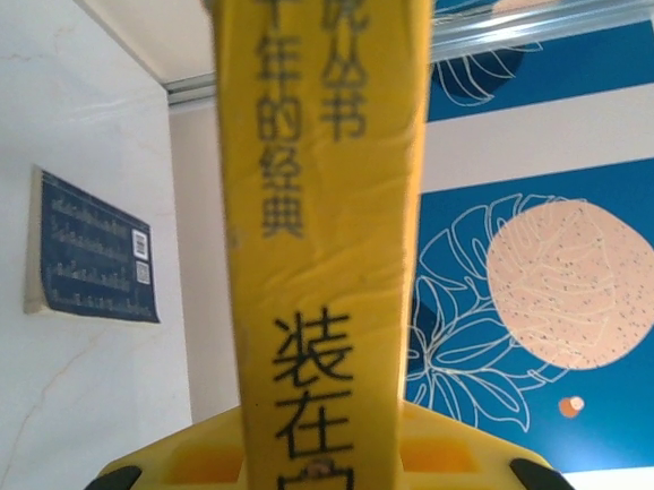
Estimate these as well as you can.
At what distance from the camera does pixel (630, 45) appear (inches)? 26.7 inches from the camera.
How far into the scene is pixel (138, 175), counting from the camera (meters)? Approximately 0.574 meters.
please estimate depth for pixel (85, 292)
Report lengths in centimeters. It's about 42.3 centimeters away.
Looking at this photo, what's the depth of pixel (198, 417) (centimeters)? It's 66.4 centimeters away.
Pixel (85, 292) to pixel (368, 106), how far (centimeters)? It's about 45.1 centimeters.
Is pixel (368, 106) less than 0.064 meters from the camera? Yes
